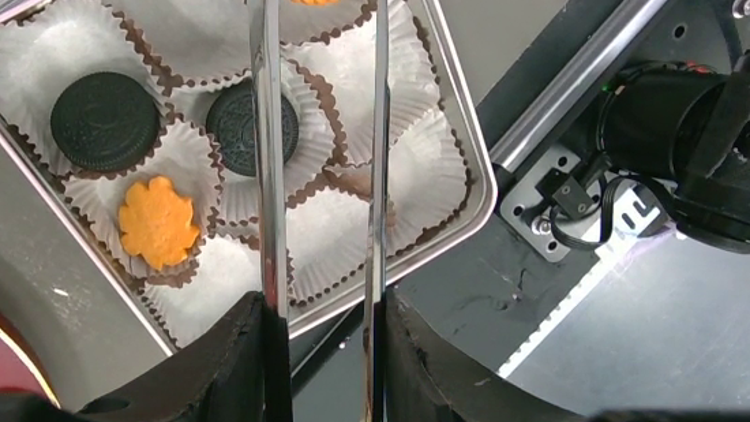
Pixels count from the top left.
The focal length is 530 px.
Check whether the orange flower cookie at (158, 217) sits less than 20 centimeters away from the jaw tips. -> Yes
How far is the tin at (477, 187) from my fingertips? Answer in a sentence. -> Distance from the claw tips to the tin at (477, 187) is estimated at 16.2 centimeters.
